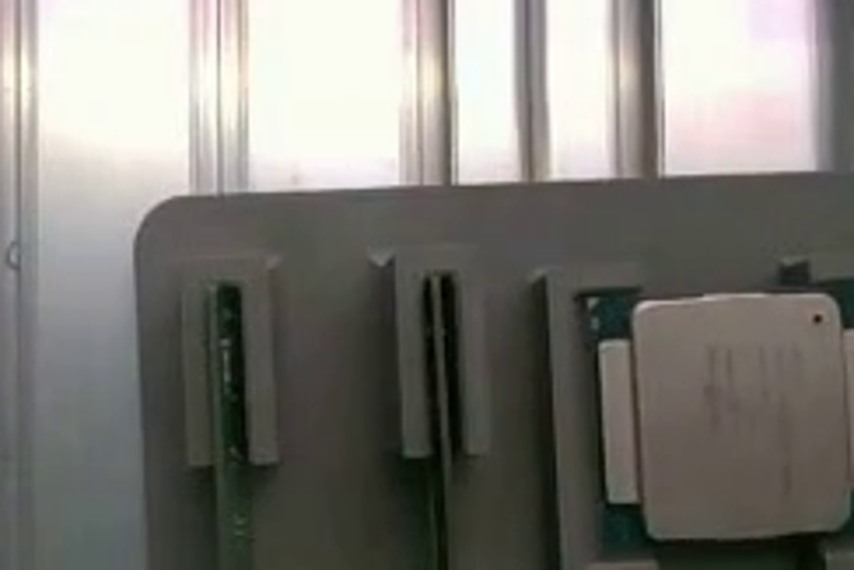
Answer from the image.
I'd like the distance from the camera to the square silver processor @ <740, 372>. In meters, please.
0.24
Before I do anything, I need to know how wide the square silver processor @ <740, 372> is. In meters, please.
0.04
